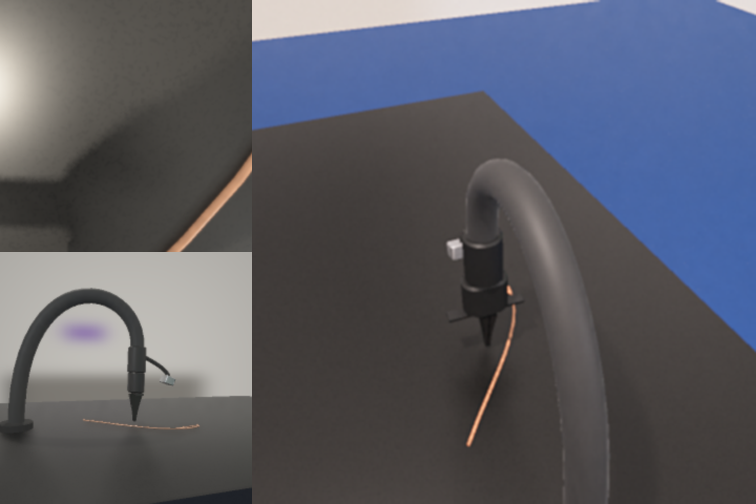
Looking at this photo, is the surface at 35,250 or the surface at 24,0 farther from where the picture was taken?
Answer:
the surface at 35,250
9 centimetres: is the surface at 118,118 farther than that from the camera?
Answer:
yes
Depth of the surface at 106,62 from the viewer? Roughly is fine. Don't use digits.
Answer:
twelve centimetres
